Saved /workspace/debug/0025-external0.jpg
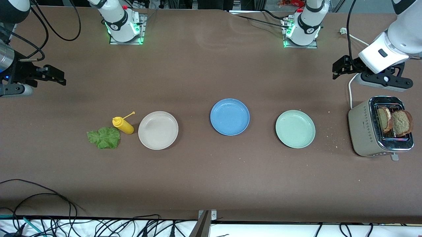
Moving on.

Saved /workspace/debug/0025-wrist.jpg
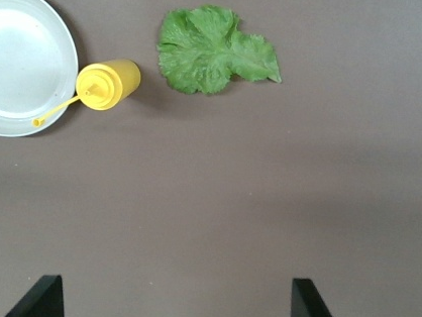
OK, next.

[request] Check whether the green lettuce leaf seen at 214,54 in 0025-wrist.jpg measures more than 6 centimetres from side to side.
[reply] Yes
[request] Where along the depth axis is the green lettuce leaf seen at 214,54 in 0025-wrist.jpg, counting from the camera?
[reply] 51.1 centimetres
